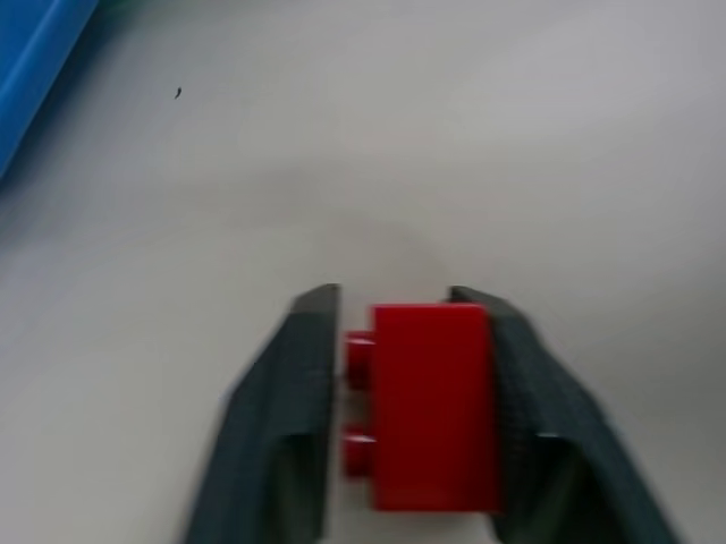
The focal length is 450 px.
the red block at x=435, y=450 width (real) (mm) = 20
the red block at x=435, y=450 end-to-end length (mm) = 35
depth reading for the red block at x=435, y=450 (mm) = 75
